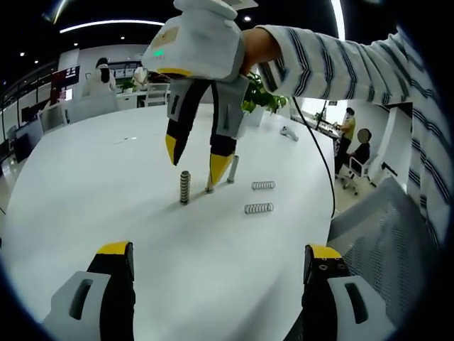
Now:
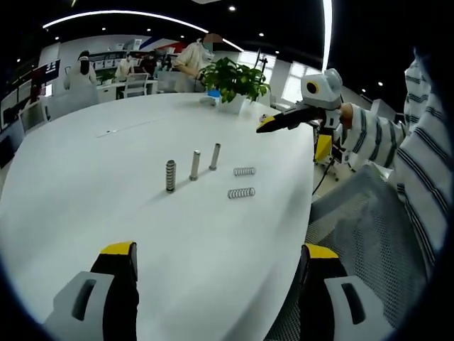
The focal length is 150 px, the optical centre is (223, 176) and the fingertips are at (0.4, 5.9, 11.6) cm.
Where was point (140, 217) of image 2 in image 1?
[151, 227]
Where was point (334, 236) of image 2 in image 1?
[352, 256]
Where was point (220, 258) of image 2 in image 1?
[231, 275]
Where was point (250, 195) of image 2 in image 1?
[269, 210]
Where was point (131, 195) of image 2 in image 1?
[143, 203]
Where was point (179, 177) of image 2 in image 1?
[193, 189]
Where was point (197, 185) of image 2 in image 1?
[213, 198]
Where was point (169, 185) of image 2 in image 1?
[183, 196]
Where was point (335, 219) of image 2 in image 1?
[355, 237]
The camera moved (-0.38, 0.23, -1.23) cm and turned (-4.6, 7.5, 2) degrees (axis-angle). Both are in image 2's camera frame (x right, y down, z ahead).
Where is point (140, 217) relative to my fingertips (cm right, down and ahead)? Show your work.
Match in image 1: (151, 227)
Lens distortion: too large to triangulate
Depth ≈ 18.8 cm
Right of the camera ≈ -11.9 cm
Down from the camera ≈ 5.9 cm
From the fingertips = (right, down, depth) − fingertips = (-11.9, 5.9, 18.8) − (0.4, 5.9, 11.6) = (-12.3, 0.0, 7.2) cm
Between the fingers? no
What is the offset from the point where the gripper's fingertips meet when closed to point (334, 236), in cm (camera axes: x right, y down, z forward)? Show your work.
Match in image 1: (352, 256)
Lens distortion: too large to triangulate
Depth ≈ 20.6 cm
Right of the camera ≈ 20.7 cm
Down from the camera ≈ 11.2 cm
From the fingertips = (right, down, depth) − fingertips = (20.7, 11.2, 20.6) − (0.4, 5.9, 11.6) = (20.3, 5.3, 9.0) cm
Between the fingers? no
